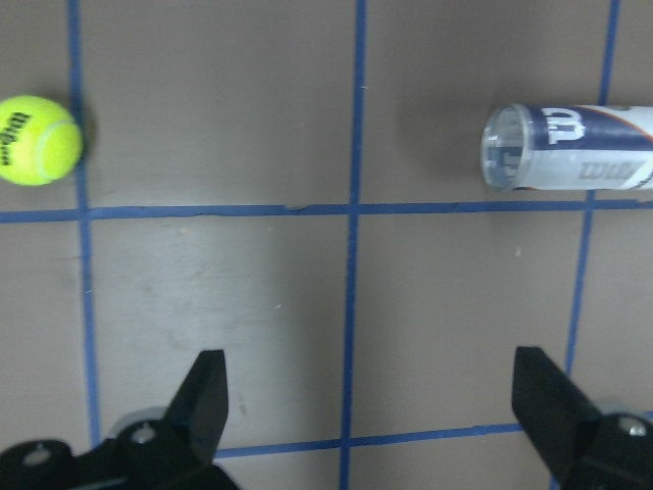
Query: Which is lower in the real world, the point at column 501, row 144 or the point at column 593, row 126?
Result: the point at column 501, row 144
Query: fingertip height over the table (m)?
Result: 0.294 m
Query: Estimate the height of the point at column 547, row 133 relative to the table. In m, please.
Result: 0.074 m
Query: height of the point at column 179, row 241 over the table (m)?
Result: 0.000 m
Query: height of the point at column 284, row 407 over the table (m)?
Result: 0.000 m
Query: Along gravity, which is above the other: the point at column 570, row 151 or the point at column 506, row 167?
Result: the point at column 570, row 151
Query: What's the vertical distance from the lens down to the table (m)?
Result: 0.440 m
